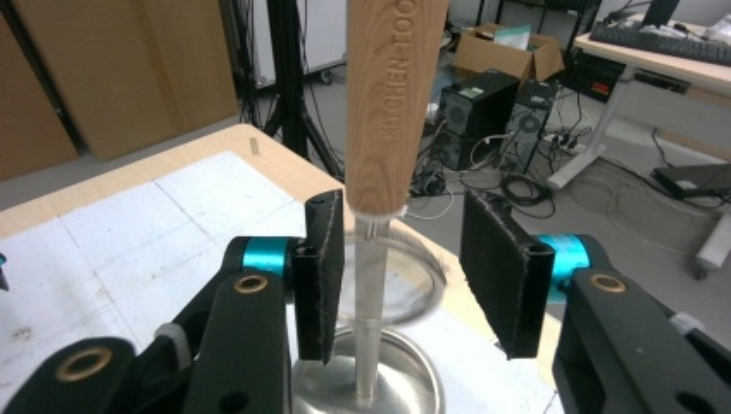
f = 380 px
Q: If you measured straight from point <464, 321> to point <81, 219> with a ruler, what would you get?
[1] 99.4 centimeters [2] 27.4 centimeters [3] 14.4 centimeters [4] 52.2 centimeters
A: 4
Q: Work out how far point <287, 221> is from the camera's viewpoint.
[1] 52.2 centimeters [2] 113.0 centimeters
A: 1
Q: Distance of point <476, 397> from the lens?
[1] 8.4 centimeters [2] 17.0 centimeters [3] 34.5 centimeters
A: 3
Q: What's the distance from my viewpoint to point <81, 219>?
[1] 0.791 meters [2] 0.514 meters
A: 2
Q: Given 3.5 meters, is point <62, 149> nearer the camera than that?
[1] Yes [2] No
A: 1
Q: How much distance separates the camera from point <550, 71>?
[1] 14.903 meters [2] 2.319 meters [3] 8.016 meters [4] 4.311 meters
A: 2
